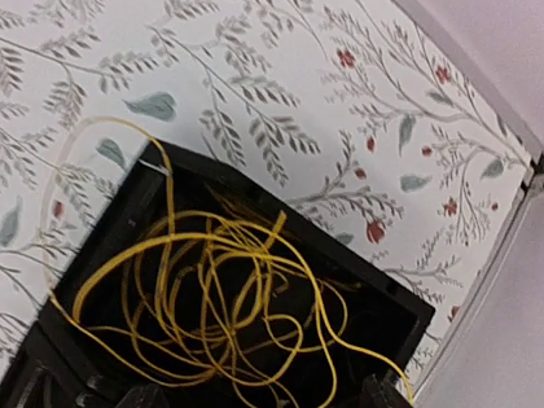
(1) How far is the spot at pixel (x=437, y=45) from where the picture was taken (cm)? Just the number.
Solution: 34.0
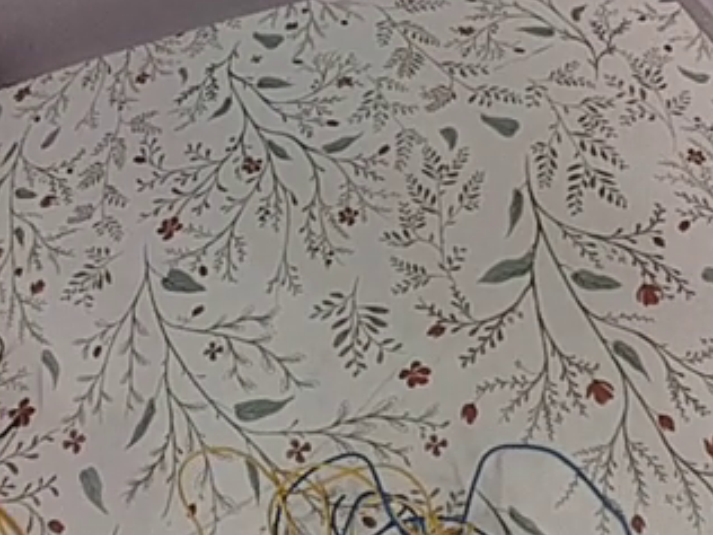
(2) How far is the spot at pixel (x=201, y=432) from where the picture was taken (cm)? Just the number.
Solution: 43.3
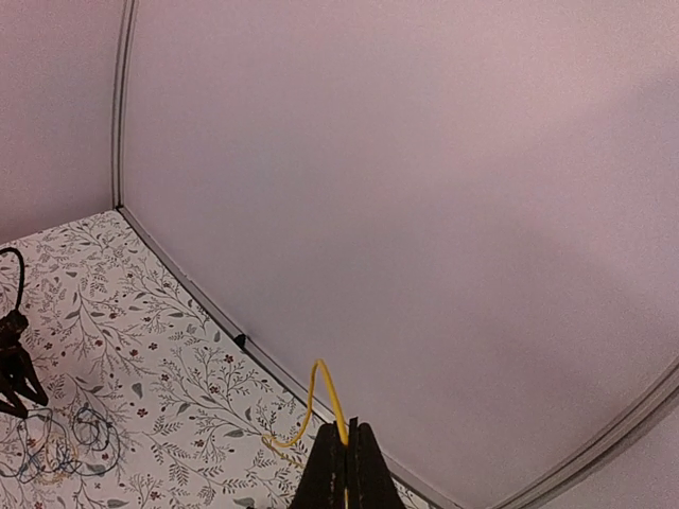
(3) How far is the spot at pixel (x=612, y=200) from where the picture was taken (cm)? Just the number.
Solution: 27.1
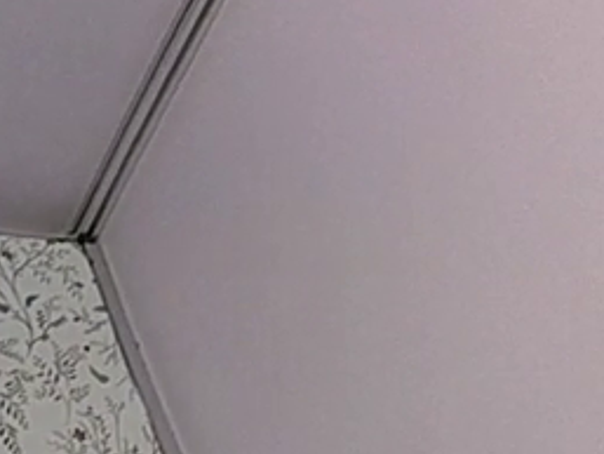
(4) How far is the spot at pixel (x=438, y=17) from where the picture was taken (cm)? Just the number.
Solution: 63.6
